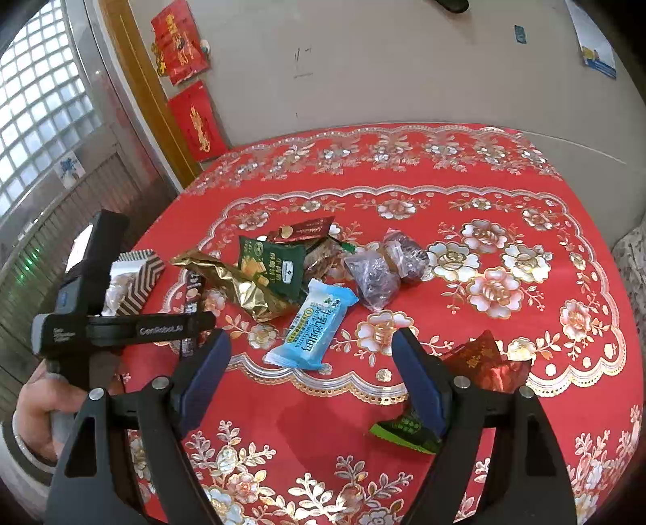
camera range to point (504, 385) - 0.107 m
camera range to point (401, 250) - 0.195 m
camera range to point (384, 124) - 0.506 m
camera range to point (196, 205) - 0.467 m
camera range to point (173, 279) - 0.322 m
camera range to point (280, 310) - 0.219 m
